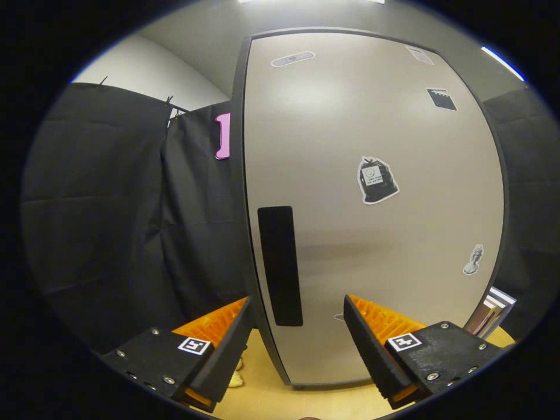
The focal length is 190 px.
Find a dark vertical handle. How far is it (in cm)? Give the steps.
Location: (273, 216)
Edge pixels: (264, 268), (297, 265)
Apparent span = √((297 − 264)² + (268 − 265)²) = 33 px
Real span ≈ 3.2 cm
Distance = focal length × real span / apparent span = 190 × 3.2 / 33 = 18.4 cm
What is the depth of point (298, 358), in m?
0.199
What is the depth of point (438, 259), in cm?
17.4
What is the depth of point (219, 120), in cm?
86.6
